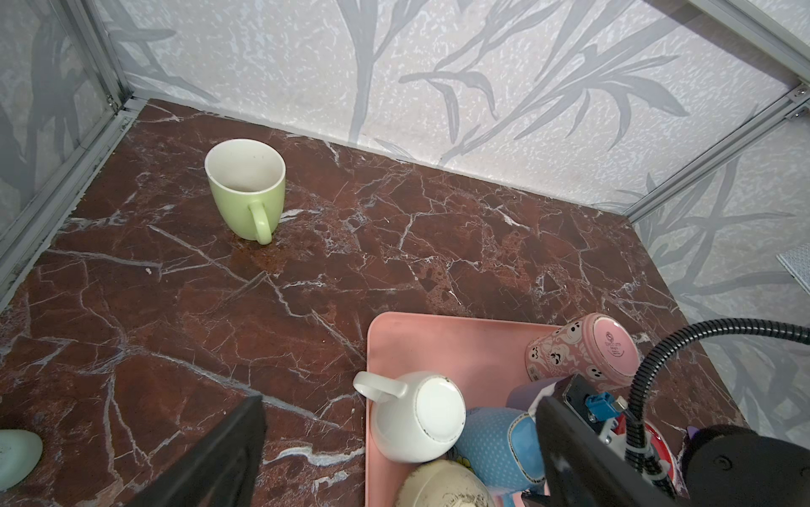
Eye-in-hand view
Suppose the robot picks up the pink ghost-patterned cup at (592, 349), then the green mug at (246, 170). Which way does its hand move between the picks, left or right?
left
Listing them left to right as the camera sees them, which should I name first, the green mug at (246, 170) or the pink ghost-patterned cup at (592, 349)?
the green mug
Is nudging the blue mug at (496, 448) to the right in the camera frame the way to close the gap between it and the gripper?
no
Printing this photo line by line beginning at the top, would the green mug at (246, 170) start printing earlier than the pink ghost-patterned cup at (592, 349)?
yes
